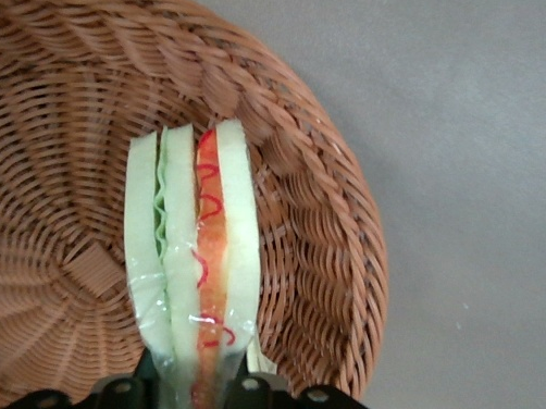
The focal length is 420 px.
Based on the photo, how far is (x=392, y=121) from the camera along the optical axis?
0.216 m

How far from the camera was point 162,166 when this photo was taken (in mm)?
133

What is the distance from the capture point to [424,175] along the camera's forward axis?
0.226 metres

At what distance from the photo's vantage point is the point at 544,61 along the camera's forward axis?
20.7 centimetres

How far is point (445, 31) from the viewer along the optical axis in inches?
7.94

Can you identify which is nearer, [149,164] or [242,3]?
[149,164]

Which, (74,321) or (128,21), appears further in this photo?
(74,321)

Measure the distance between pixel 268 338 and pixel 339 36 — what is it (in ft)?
0.544

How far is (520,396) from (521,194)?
0.443 feet

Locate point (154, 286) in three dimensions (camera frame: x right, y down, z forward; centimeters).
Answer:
(-3.5, 2.4, 12.5)

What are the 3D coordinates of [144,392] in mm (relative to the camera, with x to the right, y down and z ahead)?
(-35, 51, 115)

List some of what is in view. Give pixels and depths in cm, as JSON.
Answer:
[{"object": "sandwich", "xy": [194, 248], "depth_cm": 12.5}]

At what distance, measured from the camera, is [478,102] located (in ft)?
0.700

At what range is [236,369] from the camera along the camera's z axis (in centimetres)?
12.6

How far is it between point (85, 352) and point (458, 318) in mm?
221

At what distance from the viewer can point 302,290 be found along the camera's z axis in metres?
0.228

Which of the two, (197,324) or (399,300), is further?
(399,300)

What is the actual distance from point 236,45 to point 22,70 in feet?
0.381
